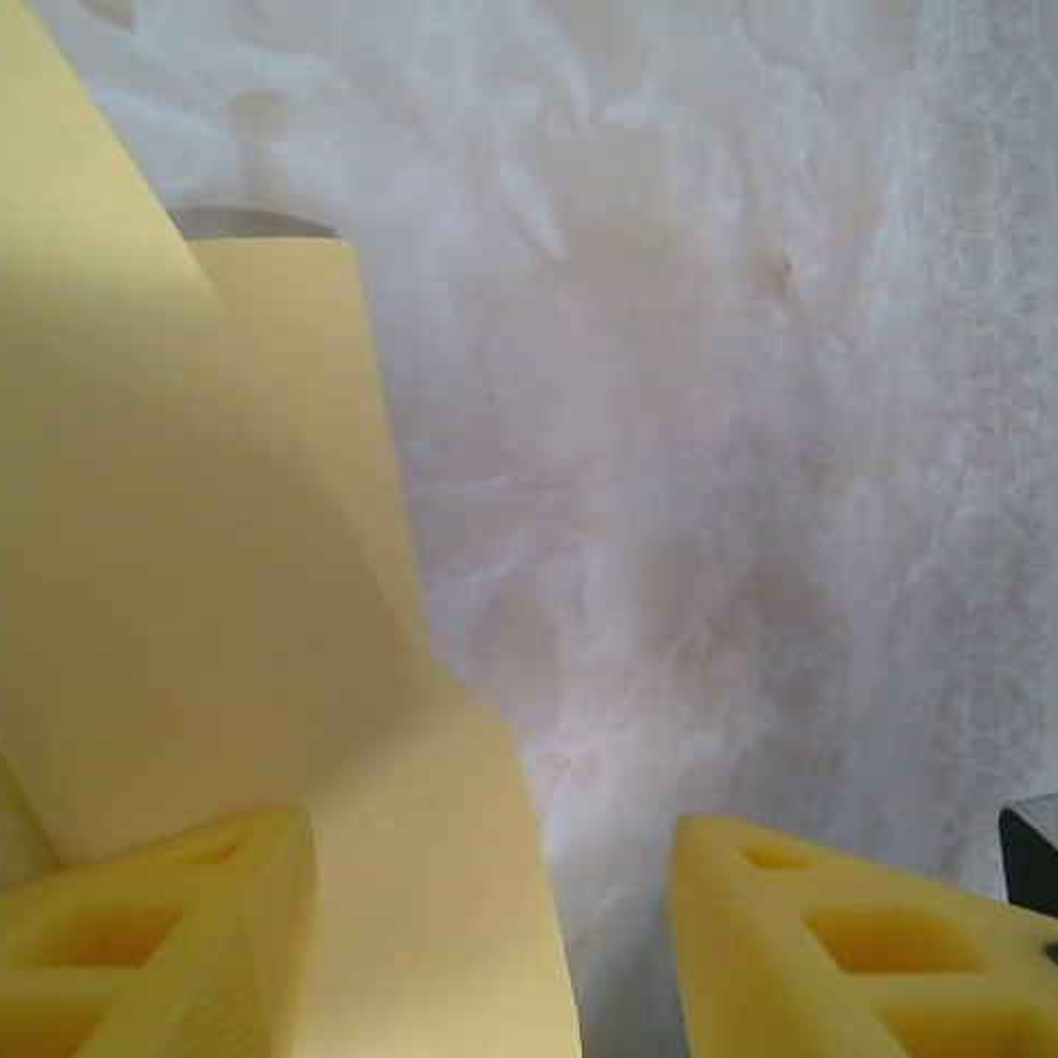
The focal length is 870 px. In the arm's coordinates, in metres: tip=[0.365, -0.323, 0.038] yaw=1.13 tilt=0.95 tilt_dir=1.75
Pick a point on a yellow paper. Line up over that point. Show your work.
Yellow paper: at (51, 419)
Going straight down, the gripper lands at: (426, 833)
Offset right in the picture ≈ -0.041 m
Offset up in the picture ≈ 0.043 m
Picture right, in the arm's axes = (cos(yaw), sin(yaw)) = (cos(1.13), sin(1.13)) = (0.427, 0.904)
Picture up, in the arm's axes = (-sin(yaw), cos(yaw)) = (-0.904, 0.427)
Move = offset right * picture right + offset up * picture up = -0.041 * (0.427, 0.904) + 0.043 * (-0.904, 0.427) = (-0.056, -0.019) m
Goal = tip + move = (0.365, -0.323) + (-0.056, -0.019) = (0.309, -0.342) m
Distance to move = sqrt((-0.056)^2 + (-0.019)^2) = 0.059 m
Already lined up (within 0.02 m)? 0.059 >= 0.02, so no
